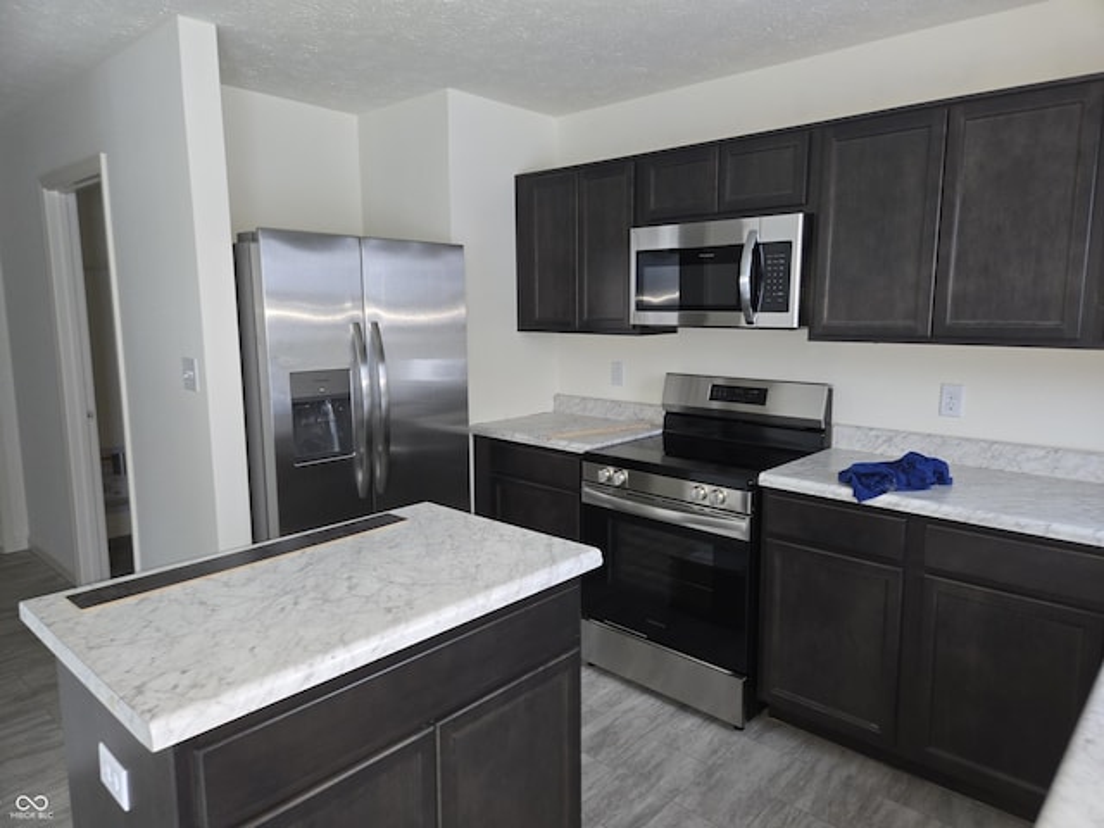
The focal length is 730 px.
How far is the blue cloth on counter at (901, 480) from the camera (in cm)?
233.6
